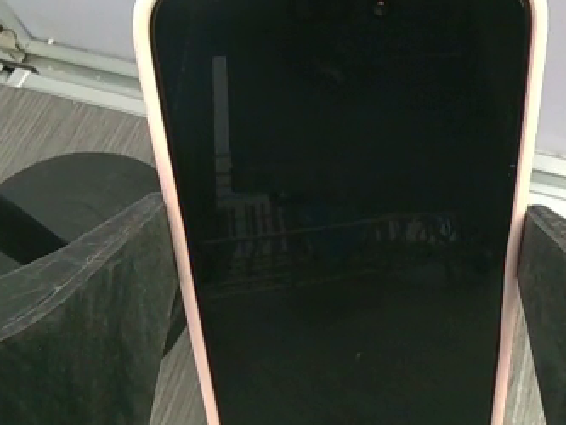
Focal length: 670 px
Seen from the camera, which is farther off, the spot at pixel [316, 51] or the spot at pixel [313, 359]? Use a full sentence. In this photo, of the spot at pixel [316, 51] and the spot at pixel [313, 359], the more distant one is the spot at pixel [313, 359].
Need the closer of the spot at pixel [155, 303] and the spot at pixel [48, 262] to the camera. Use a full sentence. Of the spot at pixel [155, 303] and the spot at pixel [48, 262], the one in front from the camera's view is the spot at pixel [48, 262].
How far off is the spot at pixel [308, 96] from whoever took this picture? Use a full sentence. In this image, the depth of the spot at pixel [308, 96] is roughly 12.2 centimetres.
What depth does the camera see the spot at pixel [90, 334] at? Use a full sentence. The camera is separated from the spot at pixel [90, 334] by 10.5 centimetres.
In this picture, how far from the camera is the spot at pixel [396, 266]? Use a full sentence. Along the camera's viewing axis, the spot at pixel [396, 266] is 14.2 centimetres out.
